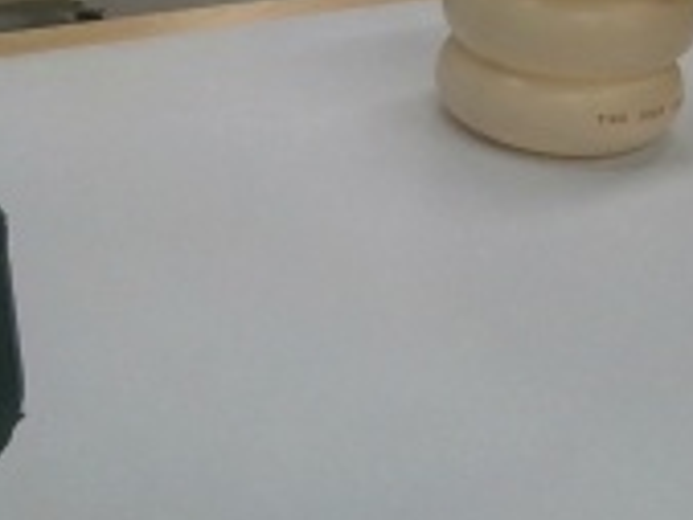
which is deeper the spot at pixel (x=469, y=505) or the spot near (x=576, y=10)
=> spot near (x=576, y=10)
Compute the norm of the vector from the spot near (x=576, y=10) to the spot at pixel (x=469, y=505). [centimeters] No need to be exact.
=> 19
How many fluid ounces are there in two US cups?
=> 16 fluid ounces
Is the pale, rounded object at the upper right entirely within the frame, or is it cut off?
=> It is cut off by the edge of the frame, so only its lower part is visible.
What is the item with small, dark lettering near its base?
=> It appears to be a smooth, cream-coloured object with bulging, ring-like tiers, although its exact purpose is unclear.
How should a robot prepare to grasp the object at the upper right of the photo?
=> It should first move the camera to bring the whole object into view, then choose a gentle grip that suits its smooth, rounded sides.
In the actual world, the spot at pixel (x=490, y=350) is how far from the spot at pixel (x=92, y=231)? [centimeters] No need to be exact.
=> 14
